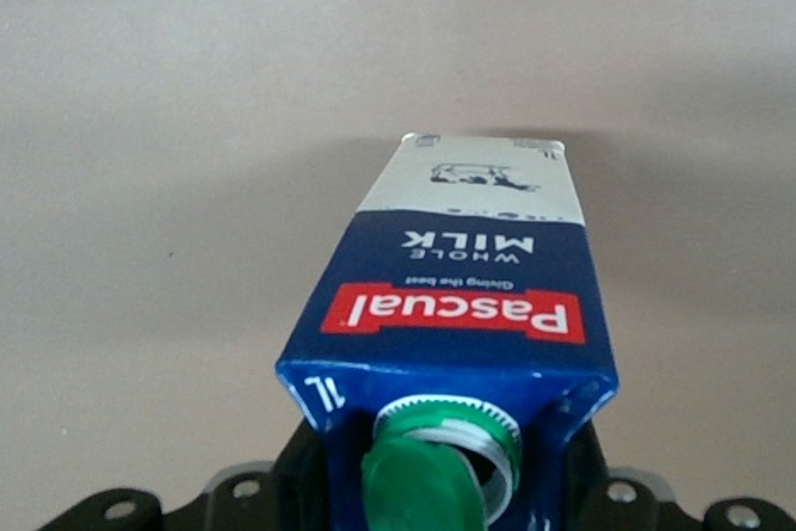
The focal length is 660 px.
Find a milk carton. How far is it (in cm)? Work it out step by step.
Pixel: (446, 361)
Opposite edges: (299, 400), (608, 341)
Size in pixels = sqrt((608 - 299)^2 + (400 - 341)^2) = 315 px
Physical size: about 6.5 cm
Distance = focal length * physical size / size in pixels = 660 * 6.5 / 315 = 13.6 cm
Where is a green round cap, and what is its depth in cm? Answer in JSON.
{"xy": [424, 501], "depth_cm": 12.0}
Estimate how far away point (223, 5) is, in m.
0.382
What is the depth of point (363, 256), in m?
0.172
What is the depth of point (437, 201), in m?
0.218
